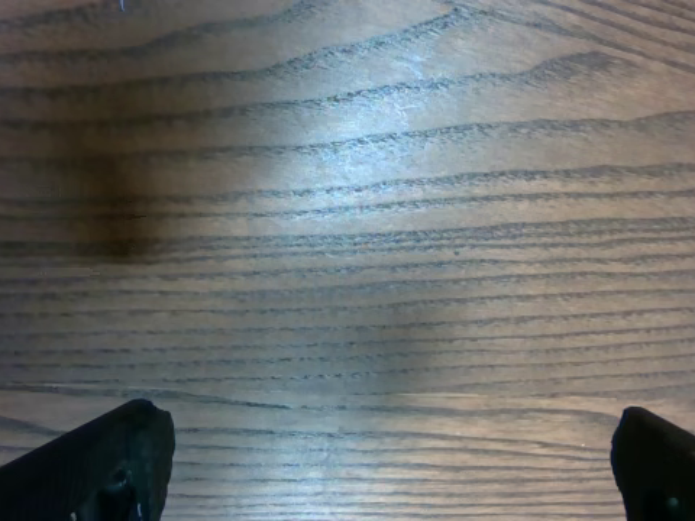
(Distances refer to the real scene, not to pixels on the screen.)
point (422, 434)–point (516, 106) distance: 11.3 centimetres
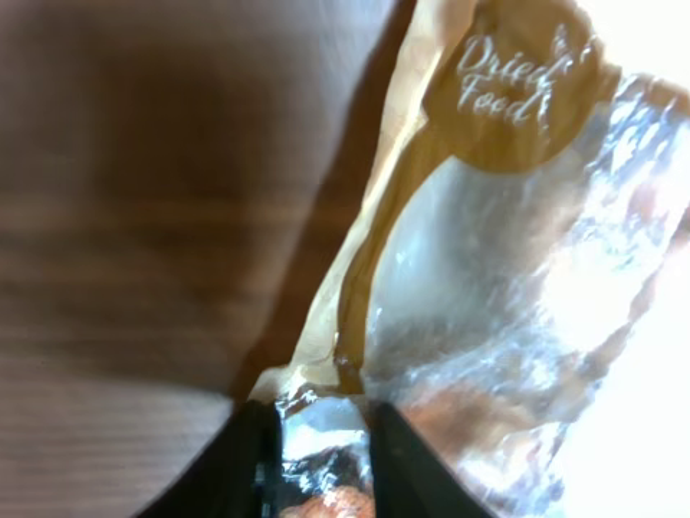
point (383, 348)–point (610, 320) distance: 5.5 centimetres
